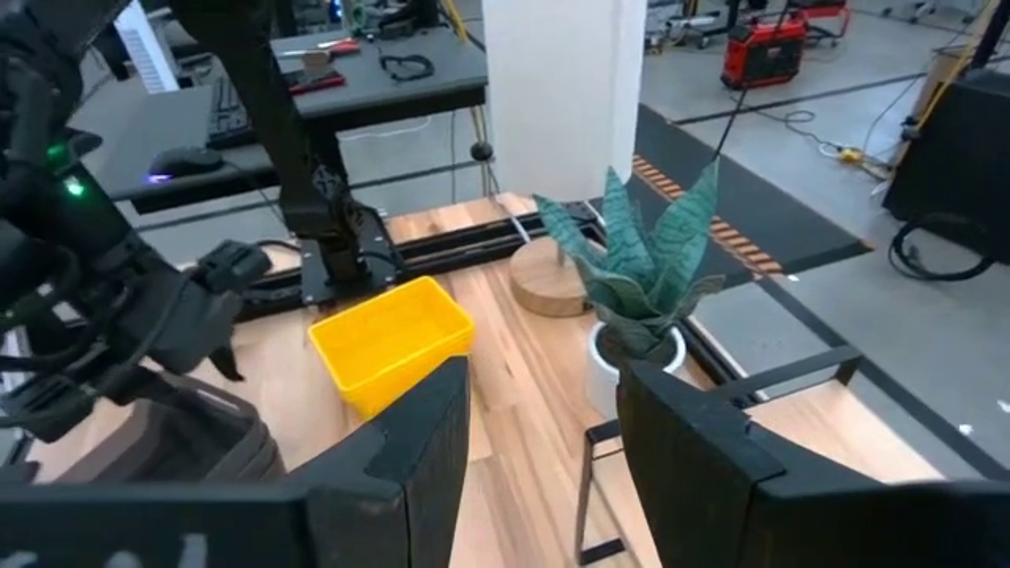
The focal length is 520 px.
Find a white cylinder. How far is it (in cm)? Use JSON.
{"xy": [562, 41], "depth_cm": 44.9}
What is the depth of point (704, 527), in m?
0.07
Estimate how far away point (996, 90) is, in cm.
174.6
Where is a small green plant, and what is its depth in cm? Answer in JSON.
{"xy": [643, 314], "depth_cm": 44.8}
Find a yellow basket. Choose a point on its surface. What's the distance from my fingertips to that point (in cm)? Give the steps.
Where the fingertips would meet: pixel (550, 376), depth: about 10.9 cm
Yellow basket: pixel (387, 340), depth: about 63.4 cm
Forward = object depth - fingertip depth = 63.4 - 10.9 = 52.5 cm
Right of the fingertips: about -15.0 cm
Down from the fingertips: about 4.5 cm
Distance = sqrt(forward^2 + right^2 + down^2) = sqrt(52.5^2 + (-15.0)^2 + 4.5^2) = 54.8 cm
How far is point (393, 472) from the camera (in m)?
0.06
